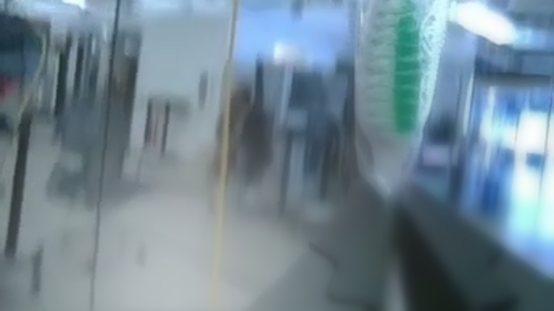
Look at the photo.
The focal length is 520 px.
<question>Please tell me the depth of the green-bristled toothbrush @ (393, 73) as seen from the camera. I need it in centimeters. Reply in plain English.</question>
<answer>10 cm or so.</answer>
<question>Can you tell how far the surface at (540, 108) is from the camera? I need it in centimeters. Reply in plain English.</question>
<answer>472 cm or so.</answer>
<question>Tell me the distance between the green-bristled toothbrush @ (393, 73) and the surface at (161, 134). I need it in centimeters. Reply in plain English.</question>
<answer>It comes to 476 cm.</answer>
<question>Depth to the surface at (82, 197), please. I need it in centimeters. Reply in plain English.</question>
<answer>The camera is 348 cm from the surface at (82, 197).</answer>
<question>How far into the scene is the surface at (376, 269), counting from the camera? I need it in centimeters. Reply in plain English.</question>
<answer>Maybe 7 cm.</answer>
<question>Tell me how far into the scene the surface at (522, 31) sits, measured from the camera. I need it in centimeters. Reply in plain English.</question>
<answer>The camera is 475 cm from the surface at (522, 31).</answer>
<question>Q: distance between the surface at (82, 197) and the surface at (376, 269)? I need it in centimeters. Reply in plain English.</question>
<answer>Roughly 363 cm.</answer>
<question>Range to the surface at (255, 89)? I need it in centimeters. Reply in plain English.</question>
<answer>Somewhere near 495 cm.</answer>
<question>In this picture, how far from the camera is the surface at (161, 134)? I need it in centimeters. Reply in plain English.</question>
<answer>Approximately 475 cm.</answer>
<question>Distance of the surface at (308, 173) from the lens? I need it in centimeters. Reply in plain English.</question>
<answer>It's about 482 cm away.</answer>
